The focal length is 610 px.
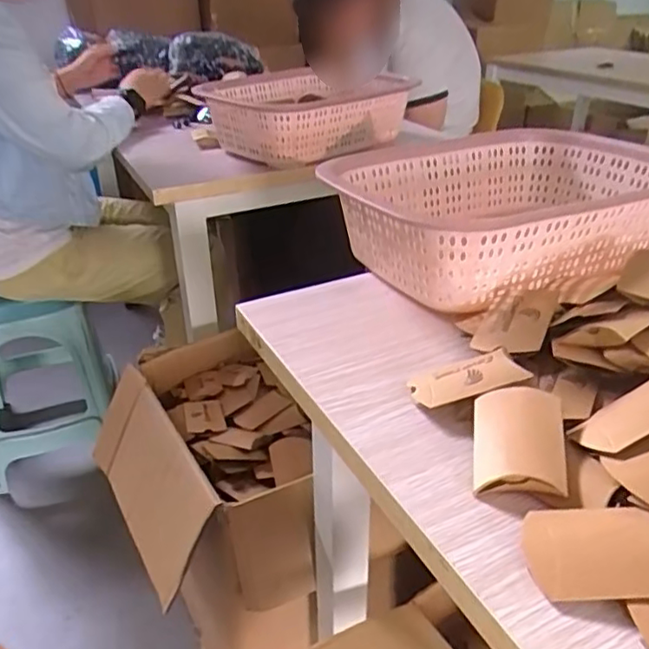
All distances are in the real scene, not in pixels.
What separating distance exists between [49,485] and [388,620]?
3.391ft

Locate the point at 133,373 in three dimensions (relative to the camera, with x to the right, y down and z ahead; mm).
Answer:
(-309, 79, 987)

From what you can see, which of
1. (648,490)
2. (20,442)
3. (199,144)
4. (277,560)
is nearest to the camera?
(648,490)

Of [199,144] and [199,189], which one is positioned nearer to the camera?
[199,189]

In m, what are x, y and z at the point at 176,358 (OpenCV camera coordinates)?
(-0.254, 0.059, 1.047)

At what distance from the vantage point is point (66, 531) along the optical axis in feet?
4.633

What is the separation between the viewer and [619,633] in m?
0.305

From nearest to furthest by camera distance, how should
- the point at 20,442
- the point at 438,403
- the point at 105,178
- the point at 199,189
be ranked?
the point at 438,403 < the point at 199,189 < the point at 20,442 < the point at 105,178

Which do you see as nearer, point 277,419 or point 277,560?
point 277,560

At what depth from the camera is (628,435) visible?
386 millimetres

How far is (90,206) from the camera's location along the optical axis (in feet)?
4.484

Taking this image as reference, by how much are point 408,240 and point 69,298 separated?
1110 millimetres

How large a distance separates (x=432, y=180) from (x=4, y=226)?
3.284 feet

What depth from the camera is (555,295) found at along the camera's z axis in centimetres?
53.2

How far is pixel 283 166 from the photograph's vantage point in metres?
1.049

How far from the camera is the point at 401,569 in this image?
89.4cm

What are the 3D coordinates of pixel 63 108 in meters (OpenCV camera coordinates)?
(-0.494, -0.409, 1.158)

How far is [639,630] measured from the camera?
30.4 centimetres

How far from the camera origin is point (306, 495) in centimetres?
77.0

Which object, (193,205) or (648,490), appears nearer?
(648,490)

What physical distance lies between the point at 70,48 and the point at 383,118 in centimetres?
150.0

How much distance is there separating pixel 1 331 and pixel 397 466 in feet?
4.140

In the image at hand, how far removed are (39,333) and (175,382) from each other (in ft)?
1.766
